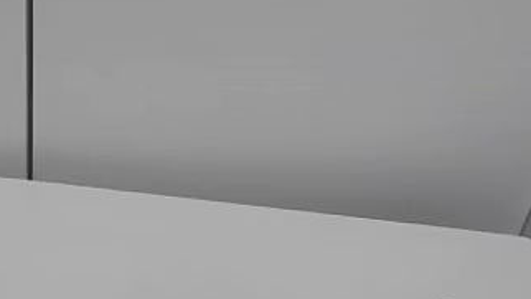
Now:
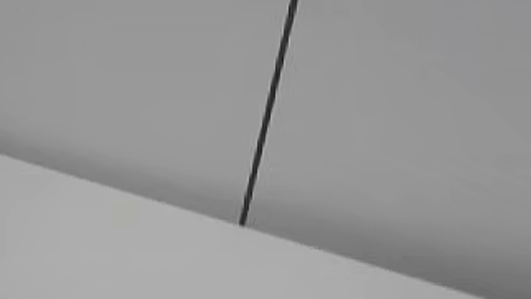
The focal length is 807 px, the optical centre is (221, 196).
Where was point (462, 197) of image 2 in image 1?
[217, 120]
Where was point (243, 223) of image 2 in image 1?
[32, 176]
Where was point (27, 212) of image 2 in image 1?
out of view
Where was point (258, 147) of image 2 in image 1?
[27, 103]
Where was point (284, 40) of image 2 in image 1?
[28, 1]
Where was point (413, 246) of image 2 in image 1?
[185, 170]
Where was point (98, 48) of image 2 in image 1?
out of view
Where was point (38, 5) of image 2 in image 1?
out of view
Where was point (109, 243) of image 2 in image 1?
out of view
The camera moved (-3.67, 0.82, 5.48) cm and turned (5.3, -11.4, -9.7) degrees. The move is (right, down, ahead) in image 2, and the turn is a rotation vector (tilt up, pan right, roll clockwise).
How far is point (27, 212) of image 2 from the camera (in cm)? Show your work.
In image 1: out of view, so can't triangulate
Estimated depth ≈ 50.1 cm
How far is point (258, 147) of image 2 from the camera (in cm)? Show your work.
In image 1: (27, 103)
Lens distortion: small
Without the rotation = (27, 103) rotated by (-5.3, 11.4, 9.7) degrees = (203, 162)
Shift in x = 203 − 258 = -55 px
Pixels from centre = 203 − 221 = -18 px
Depth = (focal length × move right − pixels from centre × move ahead) ÷ shift = (807 × (-3.67) − (-18) × 5.48) ÷ (-55) = (-2961.69 − (-98.64)) ÷ (-55) = -2863.05 ÷ (-55) = 52.1 cm
